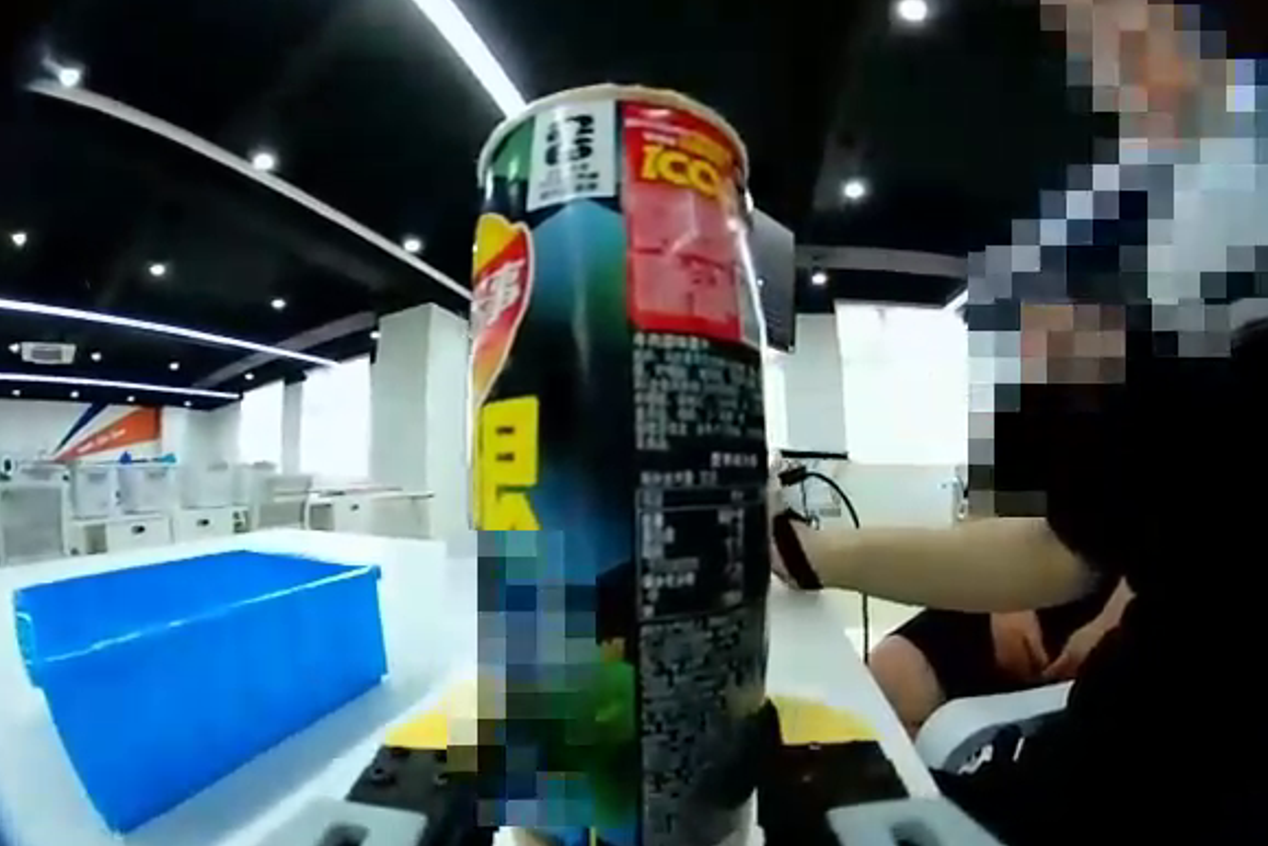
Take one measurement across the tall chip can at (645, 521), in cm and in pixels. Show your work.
Physical span ≈ 5.1 cm
Edges: (471, 513), (766, 528)
Span in pixels = √((766 − 471)² + (528 − 513)²) = 295 px
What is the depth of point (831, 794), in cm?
6.2
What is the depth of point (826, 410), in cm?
411.8
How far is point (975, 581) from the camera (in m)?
0.320
